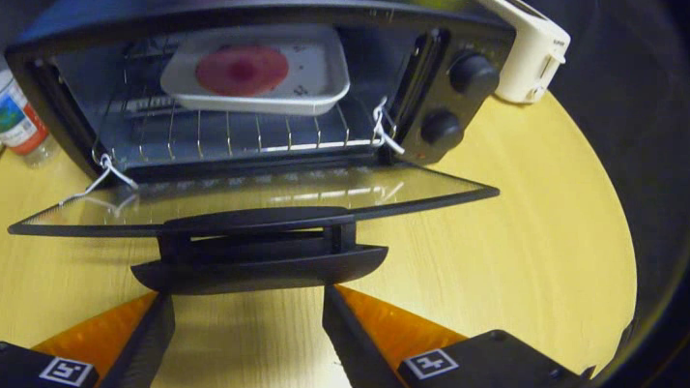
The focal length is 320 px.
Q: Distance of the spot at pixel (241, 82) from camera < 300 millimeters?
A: Yes.
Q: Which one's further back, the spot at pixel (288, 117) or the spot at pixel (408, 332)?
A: spot at pixel (288, 117)
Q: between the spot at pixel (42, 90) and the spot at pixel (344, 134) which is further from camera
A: spot at pixel (344, 134)
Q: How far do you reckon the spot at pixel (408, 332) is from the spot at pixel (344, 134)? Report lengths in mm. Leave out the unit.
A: 186
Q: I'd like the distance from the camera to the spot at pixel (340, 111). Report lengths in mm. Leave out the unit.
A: 265
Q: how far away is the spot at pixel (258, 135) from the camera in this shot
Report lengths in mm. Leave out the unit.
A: 240
